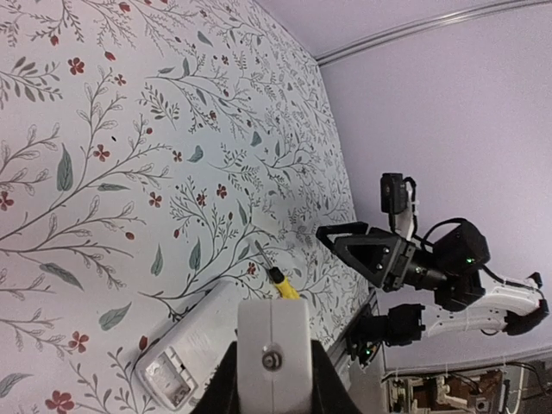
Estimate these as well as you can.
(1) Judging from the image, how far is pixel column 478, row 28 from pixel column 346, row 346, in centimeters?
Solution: about 95.7 cm
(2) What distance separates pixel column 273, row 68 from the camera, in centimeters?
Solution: about 52.5 cm
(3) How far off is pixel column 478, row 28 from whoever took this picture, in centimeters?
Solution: about 63.5 cm
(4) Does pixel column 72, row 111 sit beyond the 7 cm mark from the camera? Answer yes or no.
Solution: yes
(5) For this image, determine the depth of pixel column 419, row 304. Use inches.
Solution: about 21.9 in
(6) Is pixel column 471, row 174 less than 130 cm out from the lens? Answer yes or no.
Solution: yes
